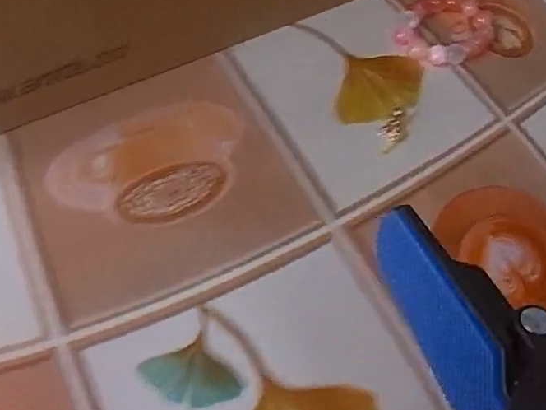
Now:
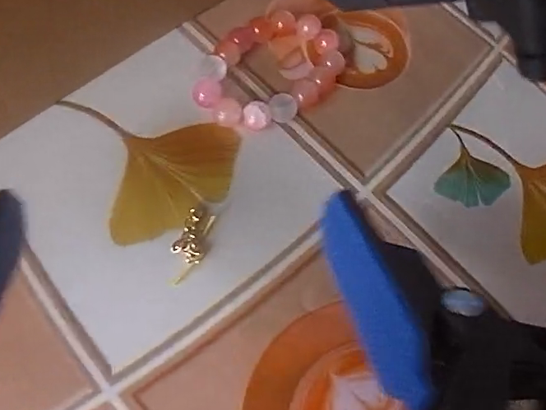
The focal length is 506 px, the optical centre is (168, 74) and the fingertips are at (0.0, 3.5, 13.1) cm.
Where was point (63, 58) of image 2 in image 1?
out of view
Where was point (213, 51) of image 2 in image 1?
[404, 10]
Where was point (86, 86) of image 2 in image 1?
[309, 19]
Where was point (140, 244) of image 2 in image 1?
[357, 124]
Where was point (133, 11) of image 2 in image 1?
out of view
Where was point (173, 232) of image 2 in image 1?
[380, 121]
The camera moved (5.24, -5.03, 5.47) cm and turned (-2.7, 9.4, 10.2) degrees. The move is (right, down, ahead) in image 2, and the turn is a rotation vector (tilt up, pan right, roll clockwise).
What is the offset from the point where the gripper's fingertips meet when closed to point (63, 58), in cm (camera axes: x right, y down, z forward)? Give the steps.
Same point in image 1: out of view, so can't triangulate
Depth by eye ≈ 16.4 cm
Right of the camera = (x − centre x) × depth / focal length = (63 − 168) × 16.4 / 506 = -3.4 cm
Down from the camera = (y − centre y) × depth / focal length = (58 − 74) × 16.4 / 506 = -0.5 cm
From the fingertips = (right, down, depth) − fingertips = (-3.4, -0.5, 16.4) − (0.0, 3.5, 13.1) = (-3.4, -4.0, 3.3) cm
Between the fingers? no
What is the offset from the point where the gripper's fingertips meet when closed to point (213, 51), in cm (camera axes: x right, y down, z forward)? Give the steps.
Same point in image 1: (404, 10)
Lens distortion: too large to triangulate
Depth by eye ≈ 18.0 cm
Right of the camera = (x − centre x) × depth / focal length = (213 − 168) × 18.0 / 506 = 1.6 cm
Down from the camera = (y − centre y) × depth / focal length = (51 − 74) × 18.0 / 506 = -0.8 cm
From the fingertips = (right, down, depth) − fingertips = (1.6, -0.8, 18.0) − (0.0, 3.5, 13.1) = (1.6, -4.3, 4.9) cm
Between the fingers? no
